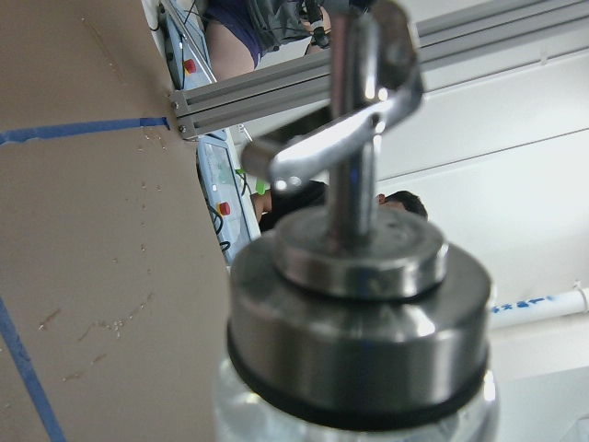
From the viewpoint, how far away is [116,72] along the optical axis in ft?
1.521

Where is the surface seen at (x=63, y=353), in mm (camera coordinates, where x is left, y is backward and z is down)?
(162, -295, 93)

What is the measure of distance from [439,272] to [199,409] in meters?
0.387

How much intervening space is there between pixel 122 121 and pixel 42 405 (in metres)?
0.291

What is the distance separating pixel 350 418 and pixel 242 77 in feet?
1.605

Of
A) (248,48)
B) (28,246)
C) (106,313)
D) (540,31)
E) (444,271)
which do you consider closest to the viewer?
(444,271)

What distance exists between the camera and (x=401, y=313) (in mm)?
164

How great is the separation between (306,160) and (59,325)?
0.798ft

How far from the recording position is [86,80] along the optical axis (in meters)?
0.405

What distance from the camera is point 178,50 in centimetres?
90.6

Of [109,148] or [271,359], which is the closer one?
[271,359]

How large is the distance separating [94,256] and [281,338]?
24.5 cm

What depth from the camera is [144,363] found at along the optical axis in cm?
38.9

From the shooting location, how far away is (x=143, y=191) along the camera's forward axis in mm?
461

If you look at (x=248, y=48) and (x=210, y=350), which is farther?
(x=248, y=48)

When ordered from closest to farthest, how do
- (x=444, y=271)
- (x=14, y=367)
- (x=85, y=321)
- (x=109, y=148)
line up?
(x=444, y=271) → (x=14, y=367) → (x=85, y=321) → (x=109, y=148)

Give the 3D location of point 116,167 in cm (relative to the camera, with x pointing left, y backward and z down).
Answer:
(17.7, -42.0, -5.2)

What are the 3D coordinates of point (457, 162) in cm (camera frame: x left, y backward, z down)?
(-96.1, -252.3, -33.8)

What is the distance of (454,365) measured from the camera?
167 millimetres

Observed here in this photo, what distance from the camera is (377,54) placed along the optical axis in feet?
0.545

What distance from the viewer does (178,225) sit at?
52.8 centimetres

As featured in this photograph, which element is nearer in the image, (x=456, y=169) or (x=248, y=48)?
(x=248, y=48)

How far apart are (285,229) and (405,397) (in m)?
0.086
